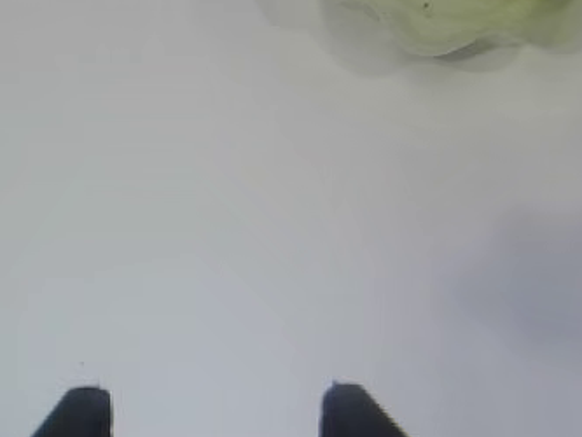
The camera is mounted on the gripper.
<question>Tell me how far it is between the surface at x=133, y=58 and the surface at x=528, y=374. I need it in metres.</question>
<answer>0.302 metres</answer>
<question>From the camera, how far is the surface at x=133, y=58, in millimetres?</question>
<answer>550 millimetres</answer>
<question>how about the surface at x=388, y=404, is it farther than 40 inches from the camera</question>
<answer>nope</answer>
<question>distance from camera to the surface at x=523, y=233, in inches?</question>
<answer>19.2 inches</answer>
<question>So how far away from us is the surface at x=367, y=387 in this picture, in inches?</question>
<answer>18.0 inches</answer>
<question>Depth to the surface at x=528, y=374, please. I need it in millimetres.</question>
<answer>456 millimetres</answer>
